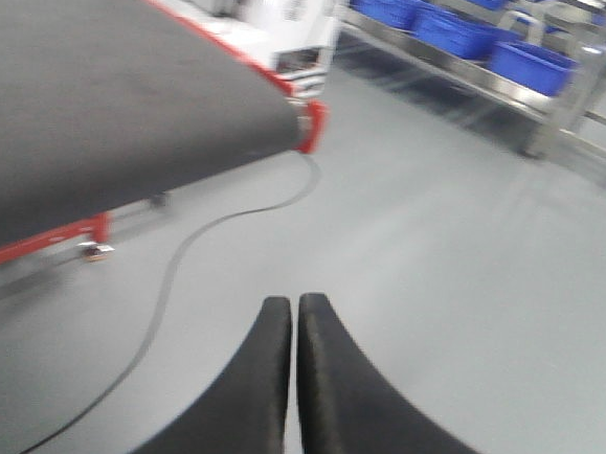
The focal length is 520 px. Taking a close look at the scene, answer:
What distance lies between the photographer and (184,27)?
0.91 metres

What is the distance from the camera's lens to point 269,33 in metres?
1.86

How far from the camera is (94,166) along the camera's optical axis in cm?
54.6

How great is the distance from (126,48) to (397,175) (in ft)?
5.72

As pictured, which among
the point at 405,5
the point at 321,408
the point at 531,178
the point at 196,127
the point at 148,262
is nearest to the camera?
the point at 321,408

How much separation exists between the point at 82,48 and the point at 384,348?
1132 millimetres

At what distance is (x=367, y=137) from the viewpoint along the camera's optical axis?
102.81 inches

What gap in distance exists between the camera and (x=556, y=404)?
1.51 m

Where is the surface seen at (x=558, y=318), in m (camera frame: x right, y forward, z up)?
(0.878, 1.824, -0.314)

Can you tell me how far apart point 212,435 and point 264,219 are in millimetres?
1806

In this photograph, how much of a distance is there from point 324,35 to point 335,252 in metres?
0.94

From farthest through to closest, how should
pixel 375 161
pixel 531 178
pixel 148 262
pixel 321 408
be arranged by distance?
pixel 531 178, pixel 375 161, pixel 148 262, pixel 321 408

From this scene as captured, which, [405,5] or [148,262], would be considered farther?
[405,5]

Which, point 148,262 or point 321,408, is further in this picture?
point 148,262

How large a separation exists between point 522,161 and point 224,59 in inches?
94.03

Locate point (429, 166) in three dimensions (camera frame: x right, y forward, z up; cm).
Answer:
(61.8, 252.3, 29.5)

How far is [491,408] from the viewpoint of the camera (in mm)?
1443

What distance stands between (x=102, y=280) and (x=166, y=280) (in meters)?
0.18

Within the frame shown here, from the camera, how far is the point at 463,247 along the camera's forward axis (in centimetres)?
203.0

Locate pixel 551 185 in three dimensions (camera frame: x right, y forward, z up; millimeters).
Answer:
(1264, 2665, 213)

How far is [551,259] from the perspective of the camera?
2107mm

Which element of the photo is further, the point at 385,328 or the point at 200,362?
the point at 385,328

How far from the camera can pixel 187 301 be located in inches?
58.00
